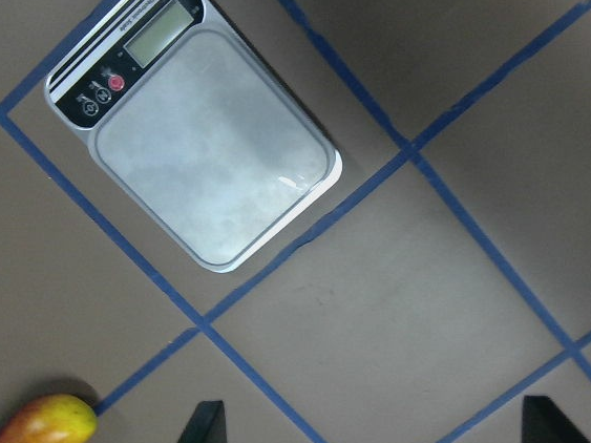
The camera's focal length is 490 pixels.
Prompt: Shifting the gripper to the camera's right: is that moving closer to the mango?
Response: no

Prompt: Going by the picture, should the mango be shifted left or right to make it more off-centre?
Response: left

